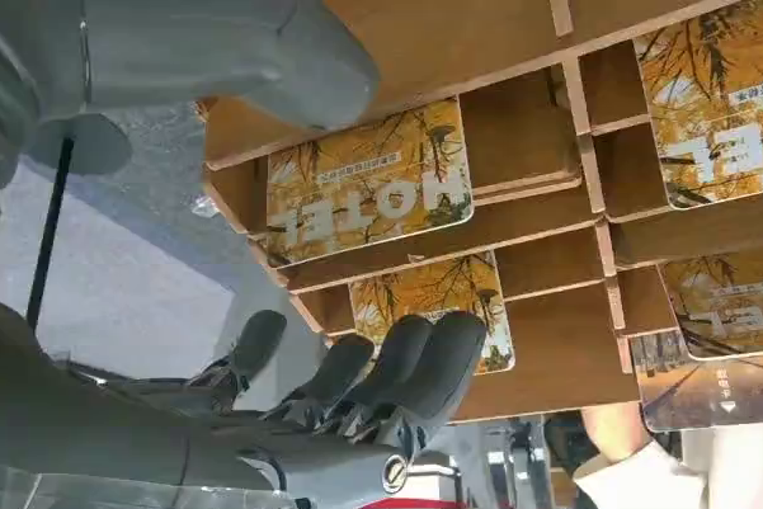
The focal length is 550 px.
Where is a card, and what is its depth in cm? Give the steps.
Position in the image: (368, 187)
Edges: (266, 206), (466, 158)
Span in the image = √((466 − 266)² + (206 − 158)²) = 206 px
Real span ≈ 5.5 cm
Distance from the camera = focal length × real span ÷ span in the image = 550 × 5.5 ÷ 206 = 14.7 cm
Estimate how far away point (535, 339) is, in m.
0.231
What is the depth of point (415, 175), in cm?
13.5
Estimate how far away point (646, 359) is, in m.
0.202
